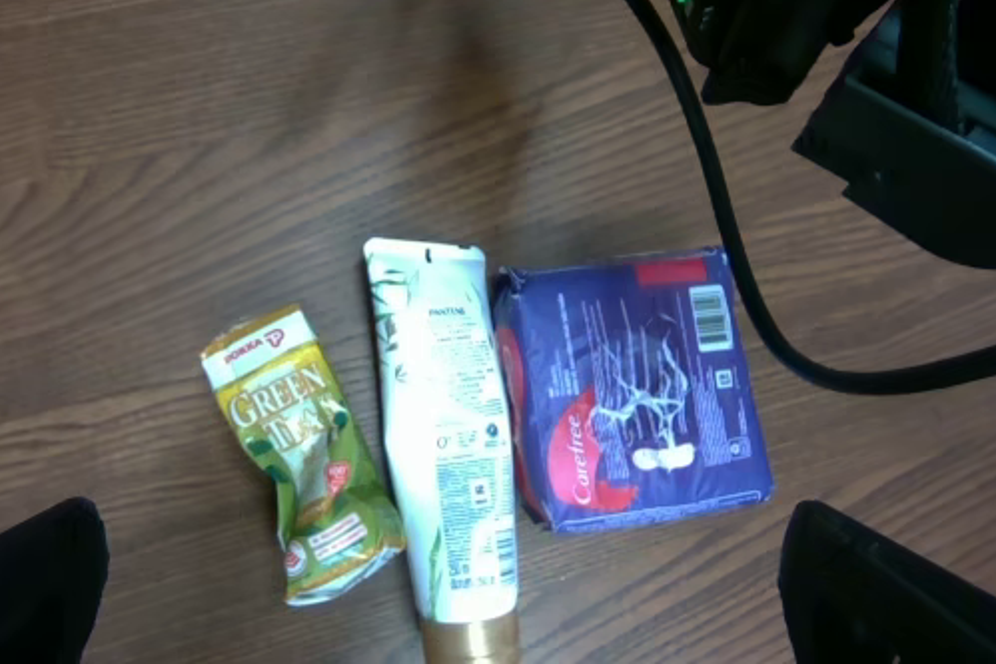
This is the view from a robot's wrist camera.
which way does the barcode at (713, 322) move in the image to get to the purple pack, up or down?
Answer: down
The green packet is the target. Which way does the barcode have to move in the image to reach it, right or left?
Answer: left
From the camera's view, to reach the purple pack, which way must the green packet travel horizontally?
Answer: right
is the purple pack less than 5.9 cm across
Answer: Nope
